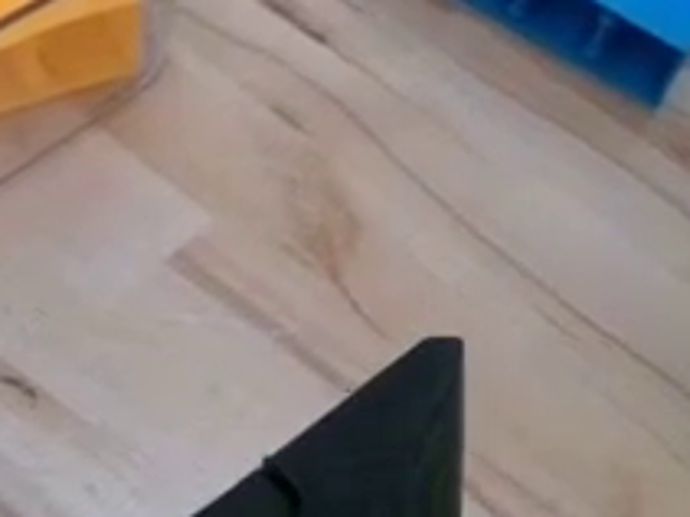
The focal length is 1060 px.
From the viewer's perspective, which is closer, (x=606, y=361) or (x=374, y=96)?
(x=606, y=361)

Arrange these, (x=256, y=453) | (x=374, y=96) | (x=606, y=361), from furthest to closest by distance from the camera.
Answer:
1. (x=374, y=96)
2. (x=606, y=361)
3. (x=256, y=453)

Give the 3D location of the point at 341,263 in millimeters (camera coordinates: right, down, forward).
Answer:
(0, 1, 328)

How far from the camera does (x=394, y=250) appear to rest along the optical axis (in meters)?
0.334

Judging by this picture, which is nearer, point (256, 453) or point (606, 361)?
point (256, 453)

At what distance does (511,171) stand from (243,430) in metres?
0.127

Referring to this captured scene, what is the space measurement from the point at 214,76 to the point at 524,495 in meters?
0.168

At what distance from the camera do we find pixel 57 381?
29.6cm

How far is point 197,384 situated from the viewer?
0.301 m

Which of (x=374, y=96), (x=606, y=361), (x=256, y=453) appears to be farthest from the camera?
(x=374, y=96)

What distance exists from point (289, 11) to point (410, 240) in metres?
0.101

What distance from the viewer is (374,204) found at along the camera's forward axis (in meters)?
0.342

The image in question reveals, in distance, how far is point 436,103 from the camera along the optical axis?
1.210ft

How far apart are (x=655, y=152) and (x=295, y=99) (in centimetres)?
12.9

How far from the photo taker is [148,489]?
0.285m

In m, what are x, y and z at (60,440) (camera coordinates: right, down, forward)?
(-0.071, 0.046, 0.289)

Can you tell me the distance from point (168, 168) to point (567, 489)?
15.3cm

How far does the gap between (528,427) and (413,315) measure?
48mm

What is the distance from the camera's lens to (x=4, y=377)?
0.295m

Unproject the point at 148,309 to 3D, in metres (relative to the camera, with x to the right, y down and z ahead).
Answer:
(-0.053, 0.014, 0.311)

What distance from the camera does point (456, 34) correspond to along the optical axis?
0.388 m

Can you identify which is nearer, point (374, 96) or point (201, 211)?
point (201, 211)

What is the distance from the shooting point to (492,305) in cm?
32.8
